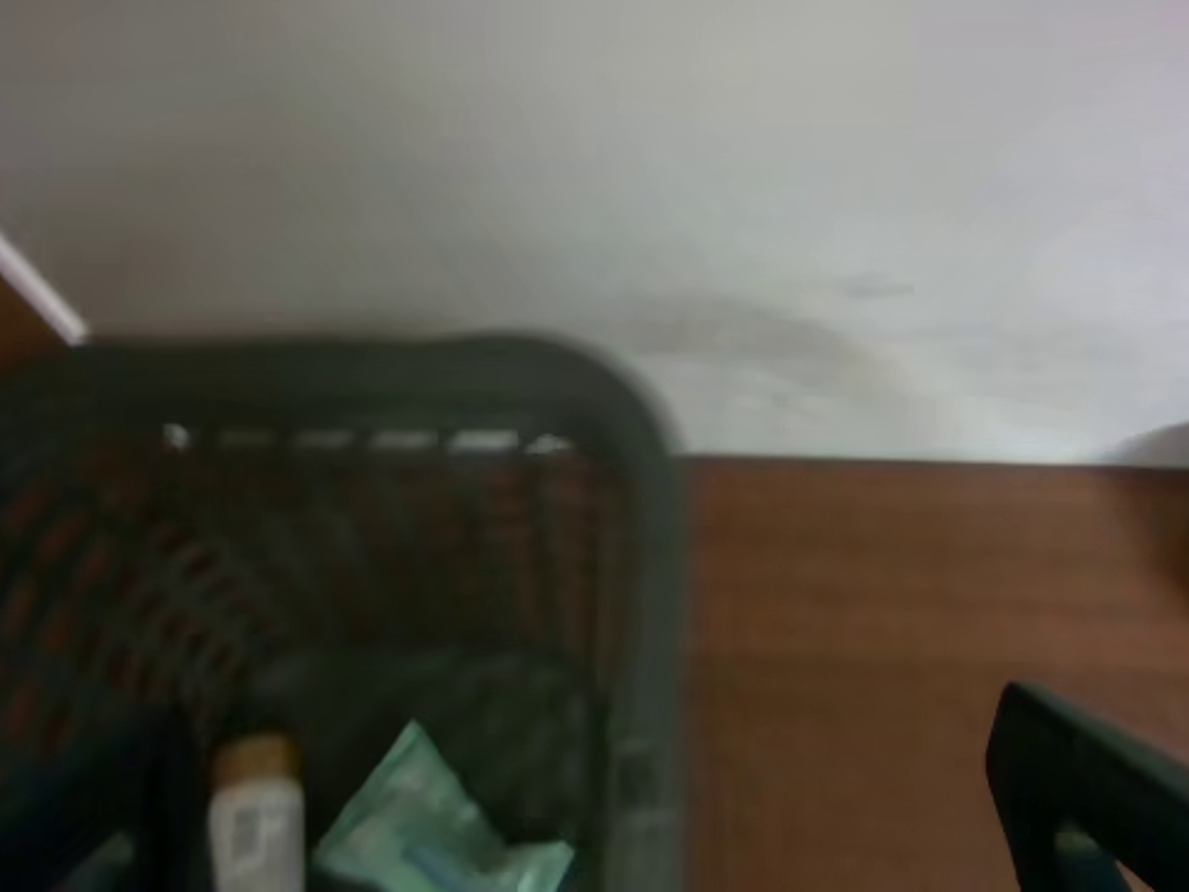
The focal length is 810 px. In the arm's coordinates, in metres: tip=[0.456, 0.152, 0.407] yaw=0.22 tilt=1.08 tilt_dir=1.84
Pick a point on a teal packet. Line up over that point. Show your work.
Teal packet: pixel (412, 841)
Spot straight below the gripper: below the picture
Offset right in the picture ≈ -0.123 m
Offset up in the picture ≈ 0.048 m
Picture right, in the arm's axes = (cos(yaw), sin(yaw)) = (cos(0.22), sin(0.22)) = (0.976, 0.218)
Picture up, in the arm's axes = (-sin(yaw), cos(yaw)) = (-0.218, 0.976)
Move = offset right * picture right + offset up * picture up = -0.123 * (0.976, 0.218) + 0.048 * (-0.218, 0.976) = (-0.131, 0.020) m
Goal = tip + move = (0.456, 0.152) + (-0.131, 0.020) = (0.325, 0.172) m
Distance to move = sqrt((-0.131)^2 + 0.020^2) = 0.133 m
Lined up to begin with (within 0.02 m)? 0.133 >= 0.02, so no
